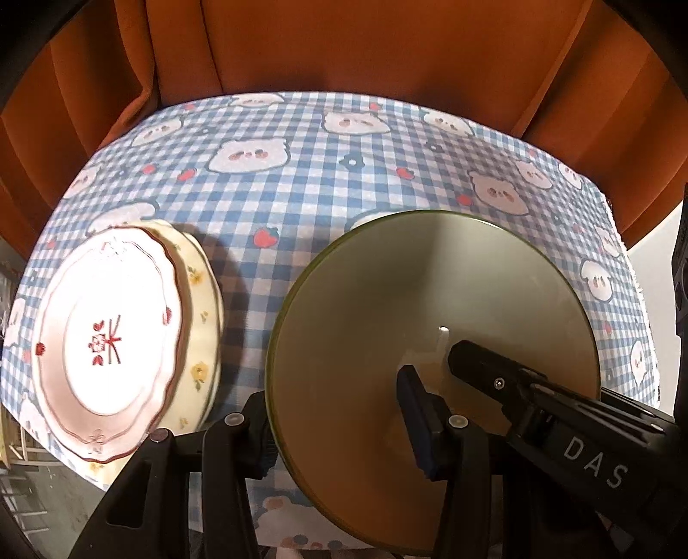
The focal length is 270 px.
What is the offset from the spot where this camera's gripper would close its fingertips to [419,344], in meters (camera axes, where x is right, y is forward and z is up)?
(0.039, 0.006, 0.011)

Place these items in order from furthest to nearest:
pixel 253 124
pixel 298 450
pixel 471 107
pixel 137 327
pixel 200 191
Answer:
pixel 471 107 > pixel 253 124 > pixel 200 191 > pixel 137 327 > pixel 298 450

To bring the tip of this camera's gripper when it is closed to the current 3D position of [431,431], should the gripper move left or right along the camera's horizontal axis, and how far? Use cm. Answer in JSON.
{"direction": "right", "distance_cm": 2.6}

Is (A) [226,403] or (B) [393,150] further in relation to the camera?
(B) [393,150]

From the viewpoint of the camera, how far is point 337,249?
98mm

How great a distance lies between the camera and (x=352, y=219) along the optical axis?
0.244 meters

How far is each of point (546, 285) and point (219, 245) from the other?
24.1 cm

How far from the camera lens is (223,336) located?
0.184m

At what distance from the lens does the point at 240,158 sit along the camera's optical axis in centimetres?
26.8

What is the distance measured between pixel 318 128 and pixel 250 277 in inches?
9.74

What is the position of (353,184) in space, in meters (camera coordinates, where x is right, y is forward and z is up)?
(0.007, 0.266, 0.125)

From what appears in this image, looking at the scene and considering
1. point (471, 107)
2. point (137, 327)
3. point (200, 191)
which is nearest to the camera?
point (137, 327)

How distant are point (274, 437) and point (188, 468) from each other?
3.3 cm

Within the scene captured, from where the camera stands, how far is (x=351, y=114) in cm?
34.0

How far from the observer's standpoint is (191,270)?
0.156m

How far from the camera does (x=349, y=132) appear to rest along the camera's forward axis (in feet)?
1.028

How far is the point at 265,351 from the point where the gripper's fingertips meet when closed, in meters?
0.080

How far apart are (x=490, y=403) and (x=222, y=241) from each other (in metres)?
0.237

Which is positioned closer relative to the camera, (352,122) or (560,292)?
(560,292)

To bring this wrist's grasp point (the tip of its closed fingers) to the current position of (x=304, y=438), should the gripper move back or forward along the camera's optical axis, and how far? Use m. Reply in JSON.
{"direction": "back", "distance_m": 0.054}

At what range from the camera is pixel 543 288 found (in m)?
0.096

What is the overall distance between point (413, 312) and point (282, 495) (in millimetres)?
151

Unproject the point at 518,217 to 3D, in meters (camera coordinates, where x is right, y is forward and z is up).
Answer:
(0.233, 0.293, 0.113)

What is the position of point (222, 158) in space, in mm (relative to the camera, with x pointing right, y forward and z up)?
(-152, 266, 174)

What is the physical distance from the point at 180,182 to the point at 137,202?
0.200 ft

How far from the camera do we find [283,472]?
0.151 m

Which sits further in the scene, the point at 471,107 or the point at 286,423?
the point at 471,107
